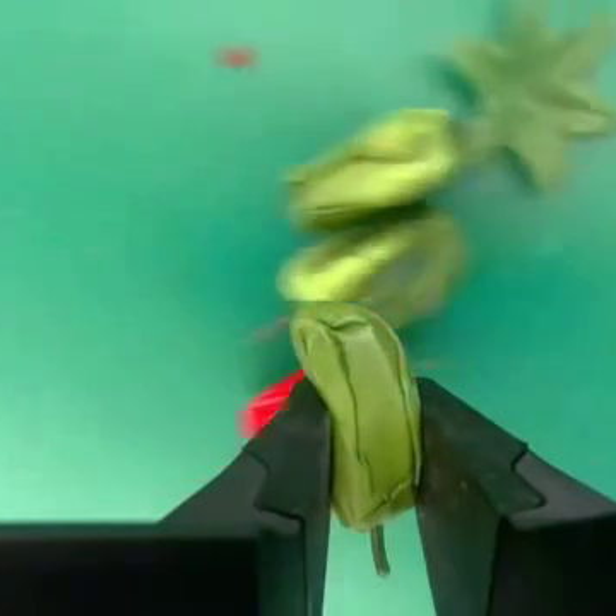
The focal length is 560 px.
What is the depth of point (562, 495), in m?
0.061
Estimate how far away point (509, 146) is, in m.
0.130
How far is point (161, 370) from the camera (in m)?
0.164
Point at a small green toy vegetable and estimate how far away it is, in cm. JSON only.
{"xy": [394, 163], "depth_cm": 11.8}
